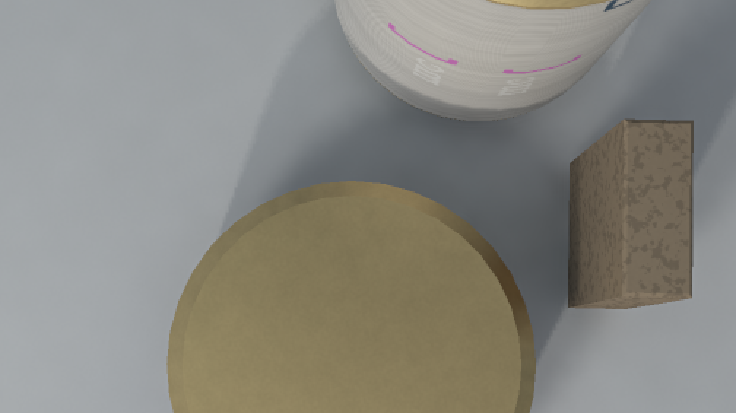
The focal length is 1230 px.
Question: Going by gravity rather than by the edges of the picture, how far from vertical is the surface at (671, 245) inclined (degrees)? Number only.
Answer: 90

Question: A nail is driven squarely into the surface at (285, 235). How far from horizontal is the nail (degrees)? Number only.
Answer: 90

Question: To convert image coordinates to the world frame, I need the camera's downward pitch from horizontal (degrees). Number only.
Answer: 83

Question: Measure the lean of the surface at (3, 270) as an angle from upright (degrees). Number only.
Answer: 90

